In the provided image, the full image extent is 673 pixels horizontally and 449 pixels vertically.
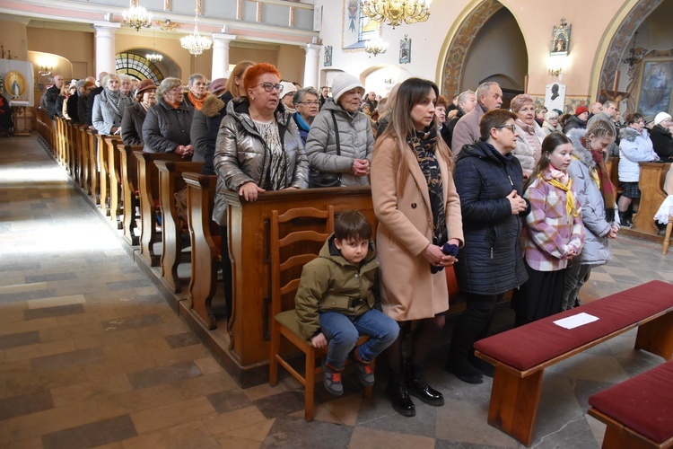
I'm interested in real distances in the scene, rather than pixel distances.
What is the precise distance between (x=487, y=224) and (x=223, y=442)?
1.55 meters

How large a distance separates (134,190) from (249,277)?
2653 mm

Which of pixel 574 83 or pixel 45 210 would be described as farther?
pixel 574 83

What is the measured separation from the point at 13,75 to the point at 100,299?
14816mm

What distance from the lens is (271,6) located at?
17.9 metres

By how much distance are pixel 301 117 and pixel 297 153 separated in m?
0.74

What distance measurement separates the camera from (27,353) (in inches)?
116

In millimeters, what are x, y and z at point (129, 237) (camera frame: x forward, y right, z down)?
(4844, -1799, 113)

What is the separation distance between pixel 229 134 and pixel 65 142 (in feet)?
23.9

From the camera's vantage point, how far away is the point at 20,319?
3.38 m

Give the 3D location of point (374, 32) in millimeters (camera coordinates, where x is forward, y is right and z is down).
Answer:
(16344, 1119, -5622)

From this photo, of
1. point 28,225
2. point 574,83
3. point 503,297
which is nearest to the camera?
point 503,297

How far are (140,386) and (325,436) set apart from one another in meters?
0.96

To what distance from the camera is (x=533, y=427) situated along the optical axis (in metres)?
2.36

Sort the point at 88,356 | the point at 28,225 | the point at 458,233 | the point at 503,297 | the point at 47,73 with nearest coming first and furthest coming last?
the point at 458,233 → the point at 88,356 → the point at 503,297 → the point at 28,225 → the point at 47,73

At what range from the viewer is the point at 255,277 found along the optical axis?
2.69 meters

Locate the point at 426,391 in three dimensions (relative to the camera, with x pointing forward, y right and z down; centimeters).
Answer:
(263, 43, 79)

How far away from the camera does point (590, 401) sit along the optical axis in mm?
1979

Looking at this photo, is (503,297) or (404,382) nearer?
(404,382)

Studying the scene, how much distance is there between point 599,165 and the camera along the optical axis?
359cm

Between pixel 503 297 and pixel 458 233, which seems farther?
pixel 503 297

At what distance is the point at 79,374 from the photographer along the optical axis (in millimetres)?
2748

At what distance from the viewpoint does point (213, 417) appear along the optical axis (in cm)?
242
